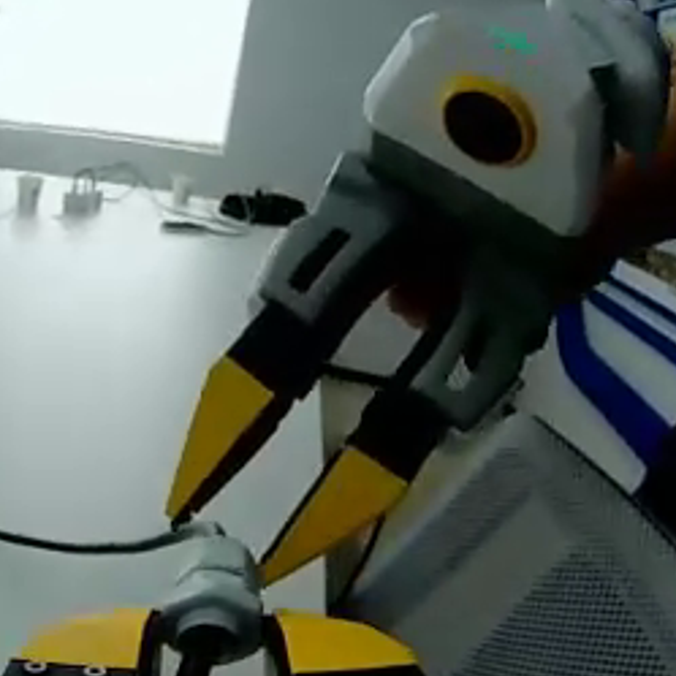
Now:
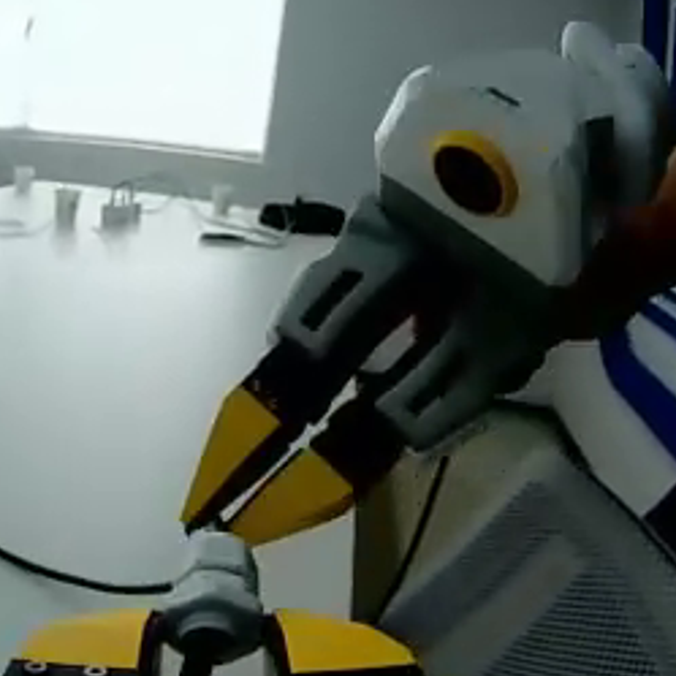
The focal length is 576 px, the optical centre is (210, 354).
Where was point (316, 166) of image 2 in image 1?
[275, 159]
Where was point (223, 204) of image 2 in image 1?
[184, 195]
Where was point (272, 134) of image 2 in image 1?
[234, 126]
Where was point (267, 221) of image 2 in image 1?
[227, 211]
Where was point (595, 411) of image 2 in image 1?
[554, 395]
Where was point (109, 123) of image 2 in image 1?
[72, 113]
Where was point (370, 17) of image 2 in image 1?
[337, 13]
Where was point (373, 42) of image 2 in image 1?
[338, 37]
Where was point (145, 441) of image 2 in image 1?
[113, 420]
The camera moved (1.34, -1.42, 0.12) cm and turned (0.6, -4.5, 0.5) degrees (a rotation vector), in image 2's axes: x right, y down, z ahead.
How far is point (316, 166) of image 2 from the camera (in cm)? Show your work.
In image 1: (275, 159)
Lens distortion: too large to triangulate
Estimated depth ≈ 230.9 cm
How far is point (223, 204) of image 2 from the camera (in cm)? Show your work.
In image 1: (184, 195)
Lens distortion: small
With the camera's turn undone = (184, 195) rotated by (-0.6, 4.5, -0.5) degrees = (228, 202)
Shift in x = 228 - 223 = 5 px, too small to triangulate
Estimated depth ≈ 182.5 cm
